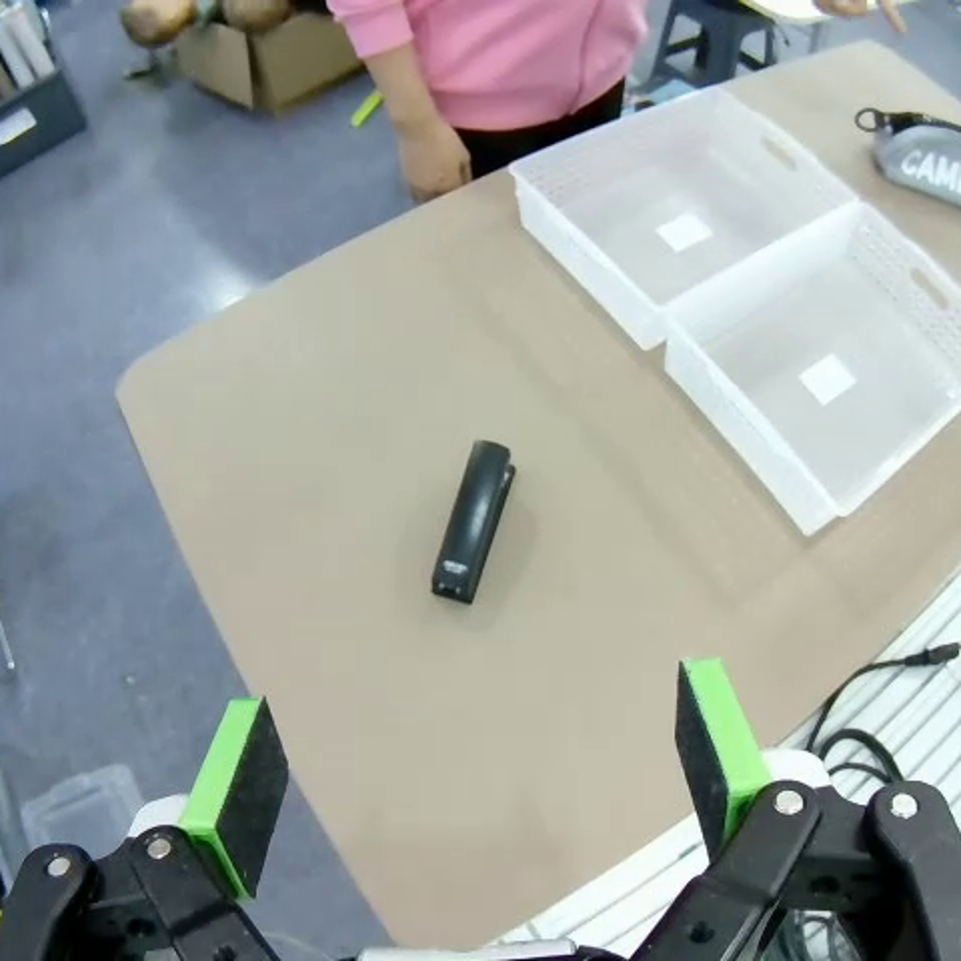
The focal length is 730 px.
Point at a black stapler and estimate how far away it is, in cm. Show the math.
Location: (487, 479)
Edge pixels: (449, 596), (498, 446)
Size in pixels = sqrt((498 - 449)**2 + (596 - 446)**2) = 158 px
Actual size ~ 11.7 cm
Depth = focal length * actual size / size in pixels = 730 * 11.7 / 158 = 54.1 cm
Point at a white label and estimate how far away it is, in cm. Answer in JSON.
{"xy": [825, 379], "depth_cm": 58.9}
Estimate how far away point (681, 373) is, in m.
0.582
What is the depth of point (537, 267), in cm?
67.1
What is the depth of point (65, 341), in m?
1.911
